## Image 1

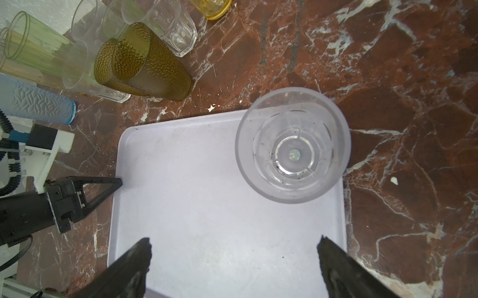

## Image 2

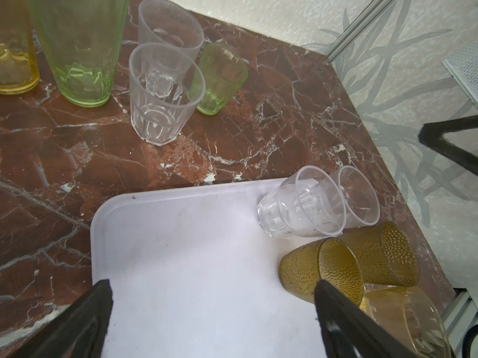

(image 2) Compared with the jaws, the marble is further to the left in the image.
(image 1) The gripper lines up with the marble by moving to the right.
